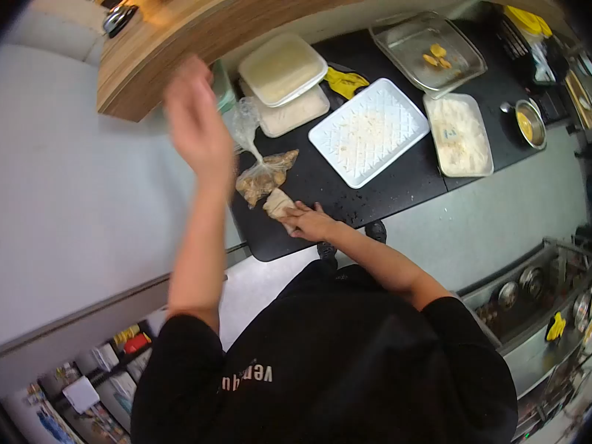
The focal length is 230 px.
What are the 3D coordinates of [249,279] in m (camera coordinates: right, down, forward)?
(-0.319, 0.387, 1.494)

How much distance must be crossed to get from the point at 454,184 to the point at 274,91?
22.35 inches

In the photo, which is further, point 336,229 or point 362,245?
point 336,229

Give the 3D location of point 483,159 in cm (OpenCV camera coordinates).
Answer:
(55.3, -19.3, 48.3)

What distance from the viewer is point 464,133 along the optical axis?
1.603ft

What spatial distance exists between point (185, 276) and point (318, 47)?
770 mm

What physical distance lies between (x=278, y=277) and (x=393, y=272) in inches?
46.38

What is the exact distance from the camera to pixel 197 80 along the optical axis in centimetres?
17.4

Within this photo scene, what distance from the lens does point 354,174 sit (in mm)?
591

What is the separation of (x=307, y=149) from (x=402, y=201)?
0.296 metres

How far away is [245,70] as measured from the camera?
527 millimetres

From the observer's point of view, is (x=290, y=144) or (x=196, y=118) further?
(x=290, y=144)

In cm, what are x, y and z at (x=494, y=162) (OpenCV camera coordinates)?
(58.5, -18.3, 45.9)

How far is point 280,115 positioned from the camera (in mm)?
600

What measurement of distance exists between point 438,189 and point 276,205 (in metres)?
0.464

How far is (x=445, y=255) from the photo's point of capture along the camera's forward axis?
1221 mm

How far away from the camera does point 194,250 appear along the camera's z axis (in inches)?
10.81

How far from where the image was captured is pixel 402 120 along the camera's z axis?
554 millimetres

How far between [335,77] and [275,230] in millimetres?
479

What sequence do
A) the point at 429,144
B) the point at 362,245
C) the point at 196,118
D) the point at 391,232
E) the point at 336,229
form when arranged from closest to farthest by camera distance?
the point at 196,118
the point at 362,245
the point at 336,229
the point at 429,144
the point at 391,232

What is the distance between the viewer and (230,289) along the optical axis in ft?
4.903

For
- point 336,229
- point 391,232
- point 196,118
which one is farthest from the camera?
point 391,232

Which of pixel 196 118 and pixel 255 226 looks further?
pixel 255 226
